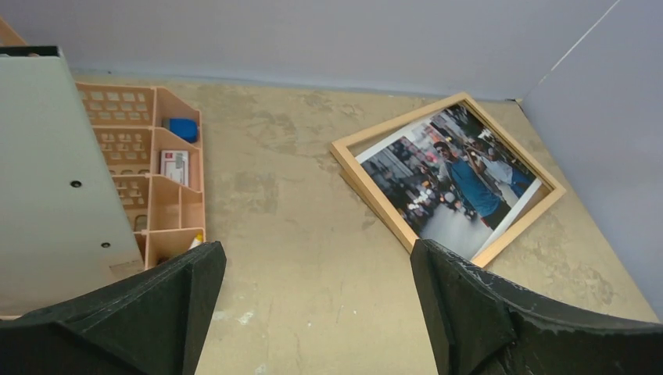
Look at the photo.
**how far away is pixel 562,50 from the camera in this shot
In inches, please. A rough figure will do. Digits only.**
33

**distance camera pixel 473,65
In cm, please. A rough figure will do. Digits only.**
82

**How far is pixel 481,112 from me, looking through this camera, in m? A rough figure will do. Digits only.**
0.83

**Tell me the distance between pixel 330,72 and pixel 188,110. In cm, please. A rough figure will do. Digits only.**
32

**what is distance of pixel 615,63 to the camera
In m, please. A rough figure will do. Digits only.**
0.75

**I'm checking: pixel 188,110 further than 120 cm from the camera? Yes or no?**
no

